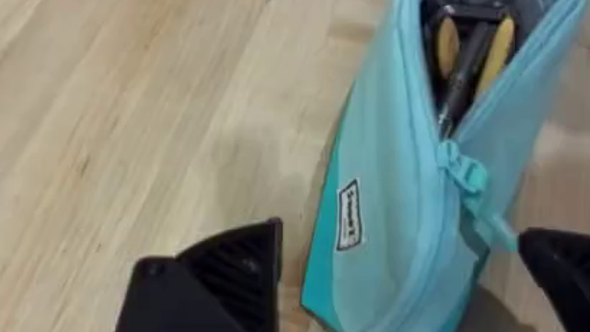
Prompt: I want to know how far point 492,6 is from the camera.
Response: 31.9 cm.

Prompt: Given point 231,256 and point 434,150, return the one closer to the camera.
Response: Point 231,256.

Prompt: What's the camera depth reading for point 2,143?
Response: 29.8 cm.

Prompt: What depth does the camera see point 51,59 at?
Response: 32.9 cm.

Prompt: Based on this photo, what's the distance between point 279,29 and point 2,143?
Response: 18.1 cm.

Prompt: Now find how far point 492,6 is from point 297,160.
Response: 14.6 cm.

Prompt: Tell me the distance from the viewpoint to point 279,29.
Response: 35.0 cm.

